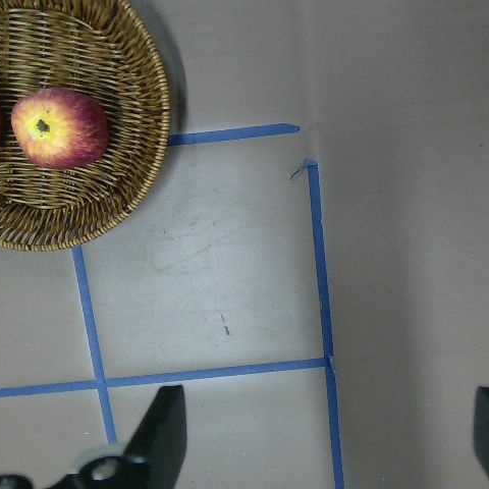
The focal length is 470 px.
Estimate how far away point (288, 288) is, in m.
0.48
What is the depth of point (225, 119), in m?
0.45
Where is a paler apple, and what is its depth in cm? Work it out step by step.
Location: (59, 126)
Opposite edges: (54, 87), (64, 167)
Size in the image = √((64 - 54)² + (167 - 87)²) = 81 px
Real size ≈ 6.4 cm
Distance = focal length · real size / size in the image = 470 · 6.4 / 81 = 37.1 cm
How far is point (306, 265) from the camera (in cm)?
47.2
